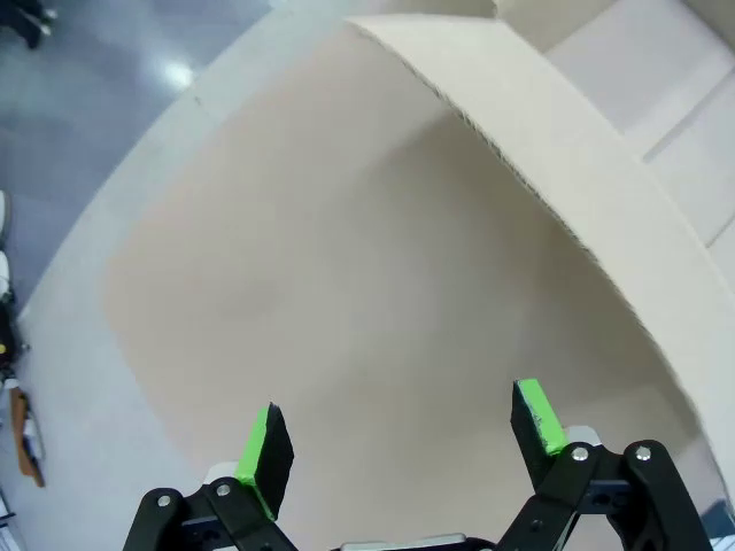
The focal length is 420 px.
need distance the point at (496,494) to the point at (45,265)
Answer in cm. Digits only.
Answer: 230.5
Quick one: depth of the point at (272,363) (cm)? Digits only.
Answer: 36.6
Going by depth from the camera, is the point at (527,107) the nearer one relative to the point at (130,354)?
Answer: Yes.
